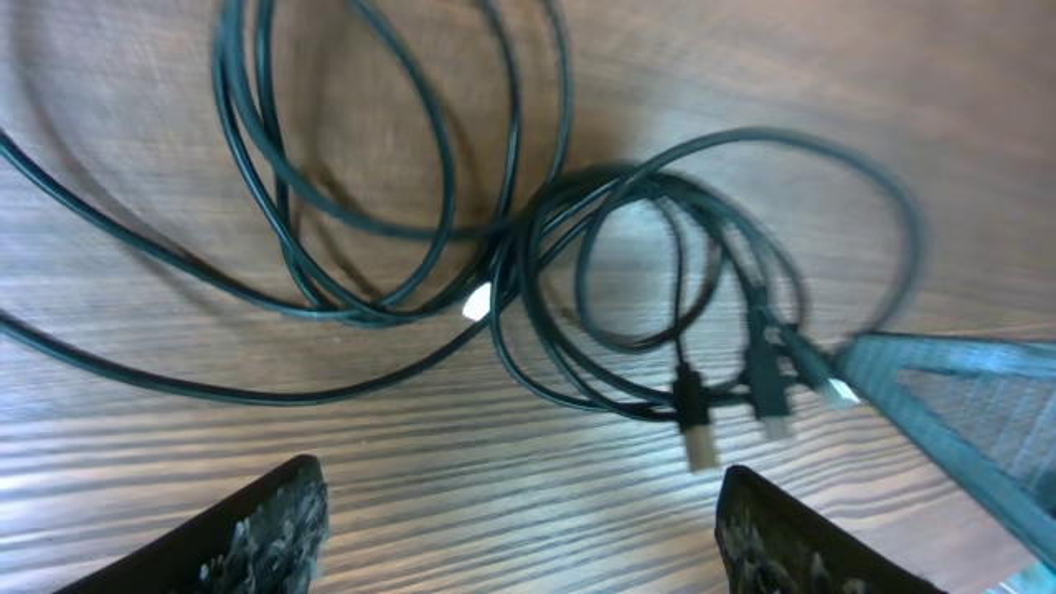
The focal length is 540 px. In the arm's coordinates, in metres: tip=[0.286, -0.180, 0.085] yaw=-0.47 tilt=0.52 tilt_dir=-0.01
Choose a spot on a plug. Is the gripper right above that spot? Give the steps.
Plug: pixel (690, 398)
Going straight down, the gripper lands at: (393, 337)
Gap right in the image ~ 0.073 m
Gap up in the image ~ -0.011 m
Image right, in the arm's axes = (cos(yaw), sin(yaw)) = (cos(-0.47), sin(-0.47)) = (0.892, -0.453)
Image up, in the arm's axes = (-sin(yaw), cos(yaw)) = (0.453, 0.892)
Move = gap right * image right + gap up * image up = 0.073 * (0.892, -0.453) + (-0.011) * (0.453, 0.892) = (0.060, -0.043) m
Target = tip + move = (0.286, -0.180) + (0.060, -0.043) = (0.346, -0.223) m
Length of the move = sqrt(0.060**2 + (-0.043)**2) = 0.074 m
Lined up (within 0.02 m)? 0.074 >= 0.02, so no
